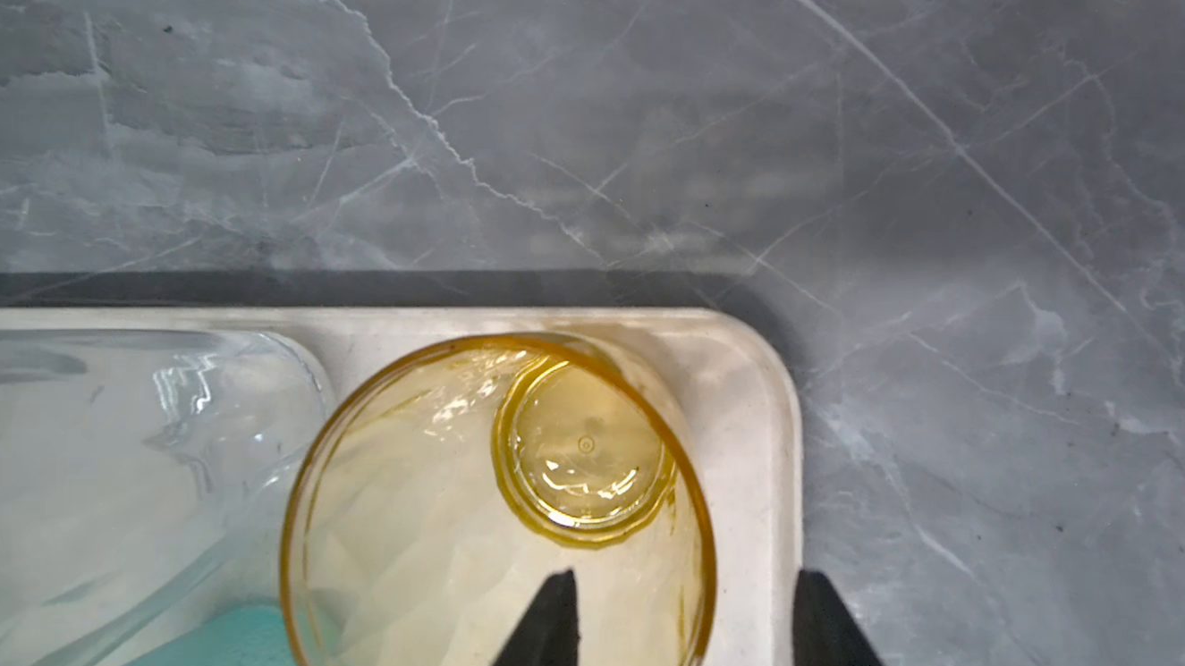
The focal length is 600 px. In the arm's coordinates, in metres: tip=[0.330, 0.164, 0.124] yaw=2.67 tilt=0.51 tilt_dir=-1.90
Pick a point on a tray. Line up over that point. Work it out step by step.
Tray: at (749, 411)
Where the gripper would land: (698, 433)
Error right in the image ≈ 0.018 m
Error up in the image ≈ 0.007 m
Image right, in the arm's axes = (cos(yaw), sin(yaw)) = (cos(2.67), sin(2.67)) = (-0.891, 0.454)
Image up, in the arm's axes = (-sin(yaw), cos(yaw)) = (-0.454, -0.891)
Move = error right × image right + error up × image up = 0.018 × (-0.891, 0.454) + 0.007 × (-0.454, -0.891) = (-0.019, 0.002) m
New position = tip + move = (0.330, 0.164) + (-0.019, 0.002) = (0.311, 0.166) m
Length of the move = √((-0.019)² + 0.002²) = 0.019 m
Already lined up (within 0.02 m)? 0.019 < 0.02, so yes
